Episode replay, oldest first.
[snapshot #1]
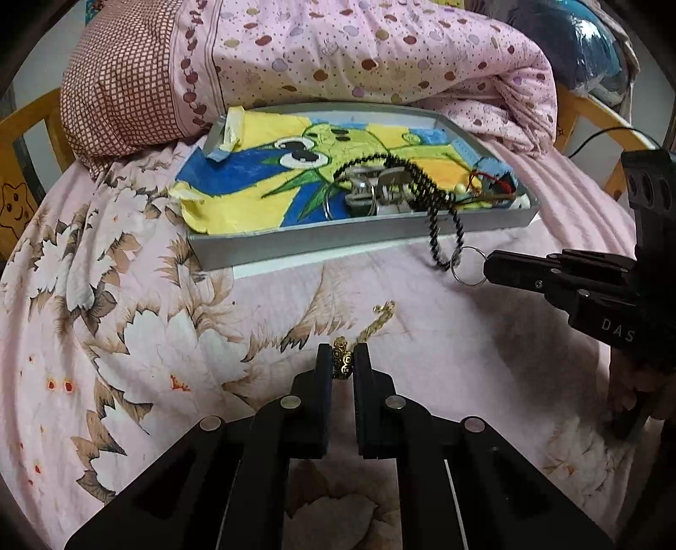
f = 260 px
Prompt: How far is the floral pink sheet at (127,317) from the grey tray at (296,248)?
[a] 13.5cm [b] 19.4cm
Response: [a]

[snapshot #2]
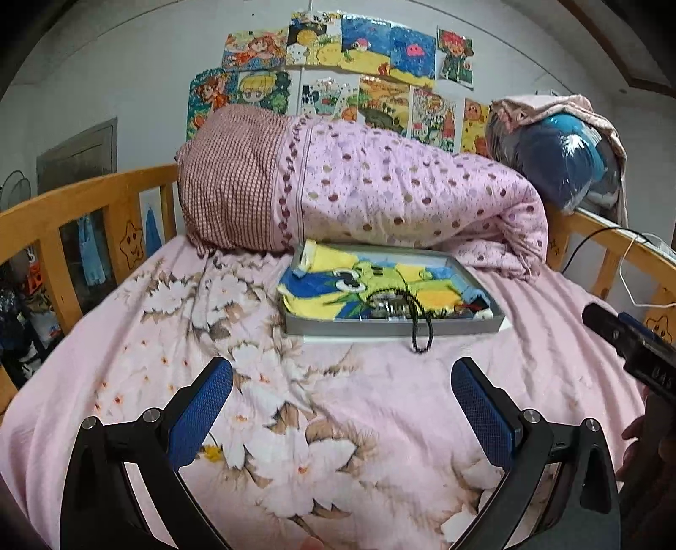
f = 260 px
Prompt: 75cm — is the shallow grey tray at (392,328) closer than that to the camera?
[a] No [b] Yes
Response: [b]

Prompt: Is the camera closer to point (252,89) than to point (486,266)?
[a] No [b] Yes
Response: [a]

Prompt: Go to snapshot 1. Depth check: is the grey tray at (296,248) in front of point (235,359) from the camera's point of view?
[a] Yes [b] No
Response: [b]

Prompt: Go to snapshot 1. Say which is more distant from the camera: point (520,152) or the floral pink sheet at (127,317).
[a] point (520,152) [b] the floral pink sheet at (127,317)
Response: [a]

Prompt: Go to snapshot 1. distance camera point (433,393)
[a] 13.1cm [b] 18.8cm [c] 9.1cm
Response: [a]

